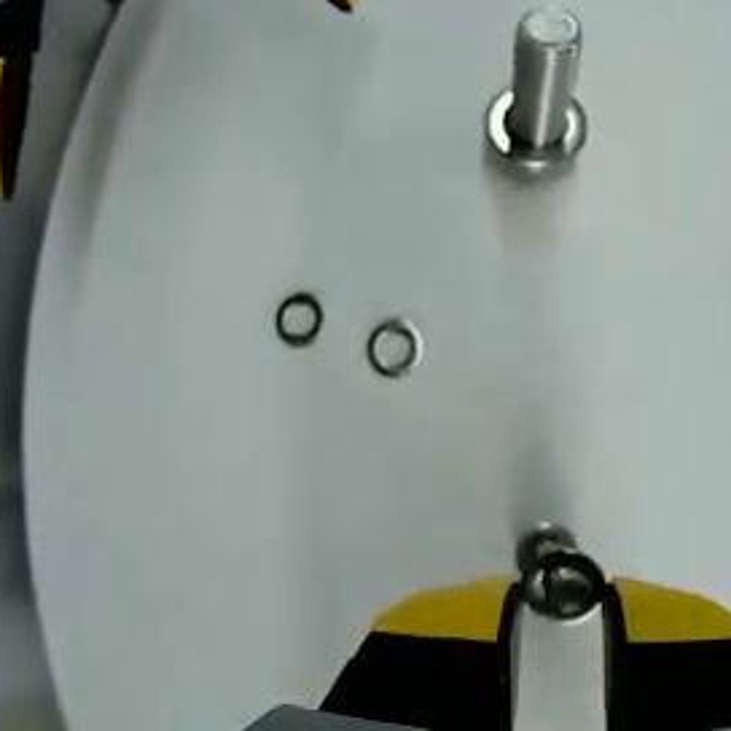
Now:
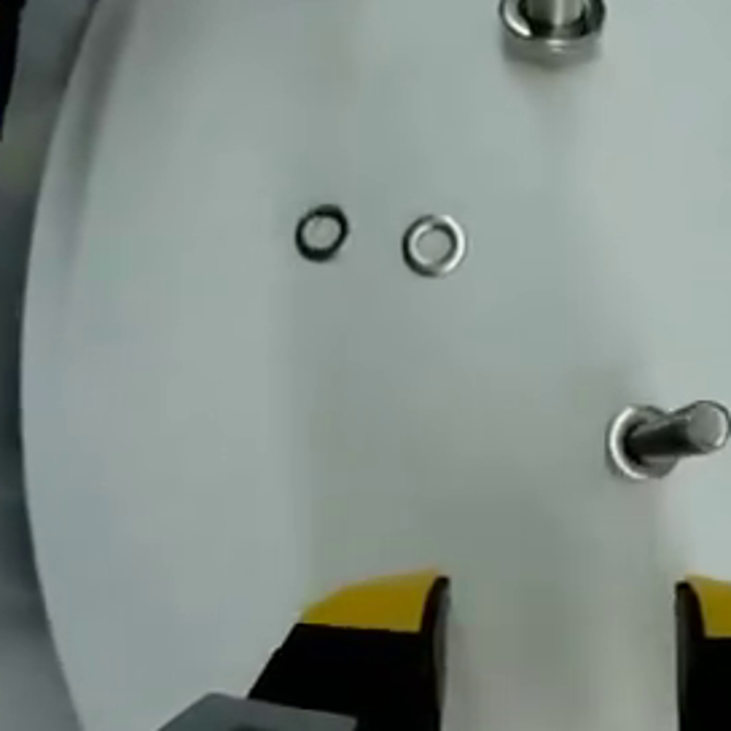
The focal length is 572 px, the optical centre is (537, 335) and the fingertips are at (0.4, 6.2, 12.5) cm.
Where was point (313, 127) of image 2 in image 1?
[305, 209]
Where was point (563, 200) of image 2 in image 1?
[518, 320]
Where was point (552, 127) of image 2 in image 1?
[522, 242]
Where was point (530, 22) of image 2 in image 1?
[512, 137]
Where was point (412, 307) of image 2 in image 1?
[371, 404]
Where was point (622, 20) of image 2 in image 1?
[604, 130]
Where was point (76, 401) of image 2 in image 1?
[75, 435]
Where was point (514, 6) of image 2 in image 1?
[499, 118]
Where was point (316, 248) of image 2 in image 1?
[293, 334]
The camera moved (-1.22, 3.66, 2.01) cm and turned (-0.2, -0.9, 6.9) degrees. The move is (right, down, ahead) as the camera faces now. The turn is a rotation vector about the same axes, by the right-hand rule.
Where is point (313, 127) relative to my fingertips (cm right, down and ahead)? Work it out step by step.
In image 1: (305, 209)
Lens distortion: too large to triangulate
Depth ~ 17.9 cm
Right of the camera ~ -7.8 cm
Down from the camera ~ -7.2 cm
Offset = (right, down, depth) - fingertips = (-7.8, -7.2, 17.9) - (0.4, 6.2, 12.5) = (-8.2, -13.4, 5.4) cm
Would closing now pinch that exact spot? no
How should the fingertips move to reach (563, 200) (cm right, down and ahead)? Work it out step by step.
In image 1: (518, 320)
Lens distortion: small
Without the rotation = (518, 320) rotated by (0.2, 0.9, -6.9) degrees = (525, 320)
Parallax in y = 320 - 200 = 120 px
Pixels from centre = 320 - 335 = -15 px
Depth = (focal length * move down - pixels from centre * move ahead) / parallax = (572 * 3.66 - (-15) * 2.01) / 120 = (2093.52 - (-30.15)) / 120 = 2123.67 / 120 = 17.7 cm
Right of the camera = (x - centre x) * depth / focal length = (563 - 537) * 17.7 / 572 = 0.8 cm
Down from the camera = (y - centre y) * depth / focal length = (200 - 335) * 17.7 / 572 = -4.2 cm
Offset = (right, down, depth) - fingertips = (0.8, -4.2, 17.7) - (0.4, 6.2, 12.5) = (0.4, -10.4, 5.2) cm
Would closing now pinch that exact spot? no
